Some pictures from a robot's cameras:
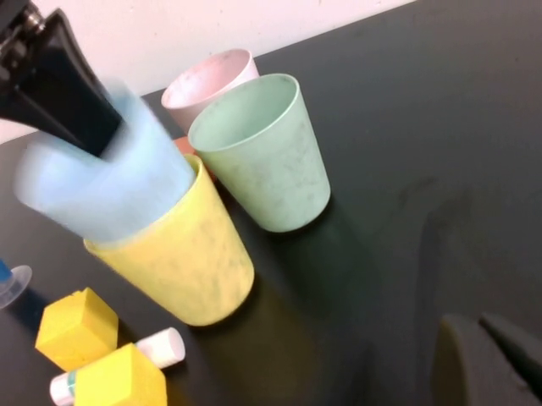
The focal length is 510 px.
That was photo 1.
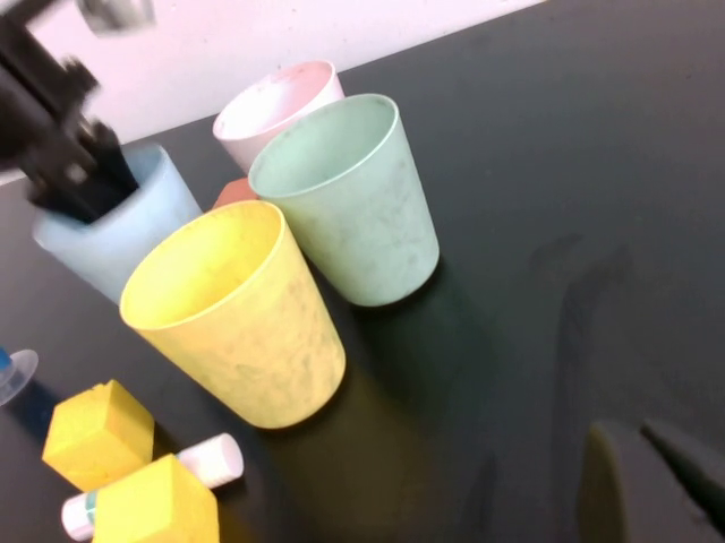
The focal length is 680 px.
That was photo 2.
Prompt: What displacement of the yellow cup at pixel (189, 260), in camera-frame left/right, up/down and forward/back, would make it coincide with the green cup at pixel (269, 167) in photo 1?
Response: right 44 millimetres; up 53 millimetres; forward 36 millimetres

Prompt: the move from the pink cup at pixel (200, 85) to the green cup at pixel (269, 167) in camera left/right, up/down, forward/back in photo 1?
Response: right 56 millimetres; down 76 millimetres; back 110 millimetres

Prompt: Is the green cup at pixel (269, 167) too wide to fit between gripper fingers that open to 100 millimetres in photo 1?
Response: no

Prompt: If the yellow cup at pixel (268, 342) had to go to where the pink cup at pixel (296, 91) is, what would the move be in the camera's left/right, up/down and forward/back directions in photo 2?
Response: right 0 millimetres; up 139 millimetres; forward 135 millimetres

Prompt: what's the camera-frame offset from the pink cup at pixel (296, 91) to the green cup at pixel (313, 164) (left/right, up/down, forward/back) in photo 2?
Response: right 13 millimetres; down 53 millimetres; back 52 millimetres

